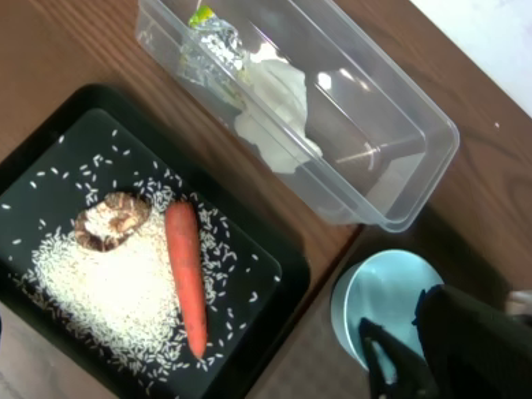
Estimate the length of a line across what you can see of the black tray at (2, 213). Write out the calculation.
True span ~ 29.3 cm
Edge pixels: (11, 155), (259, 373)
Span in pixels = sqrt((259 - 11)**2 + (373 - 155)**2) = 330 px
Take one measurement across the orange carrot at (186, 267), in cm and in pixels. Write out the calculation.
True span ~ 13.6 cm
Edge pixels: (178, 202), (199, 358)
Span in pixels = sqrt((199 - 178)**2 + (358 - 202)**2) = 157 px
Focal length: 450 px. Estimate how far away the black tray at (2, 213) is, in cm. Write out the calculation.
Depth = focal length * true span / span in pixels = 450 * 29.3 / 330 = 40.0 cm
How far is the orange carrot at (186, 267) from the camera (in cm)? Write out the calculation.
Depth = focal length * true span / span in pixels = 450 * 13.6 / 157 = 39.0 cm
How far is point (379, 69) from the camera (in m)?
0.422
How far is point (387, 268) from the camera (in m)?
0.446
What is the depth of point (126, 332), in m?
0.383
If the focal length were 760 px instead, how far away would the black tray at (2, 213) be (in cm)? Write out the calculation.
Depth = focal length * true span / span in pixels = 760 * 29.3 / 330 = 67.5 cm
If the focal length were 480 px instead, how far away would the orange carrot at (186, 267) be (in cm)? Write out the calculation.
Depth = focal length * true span / span in pixels = 480 * 13.6 / 157 = 41.6 cm
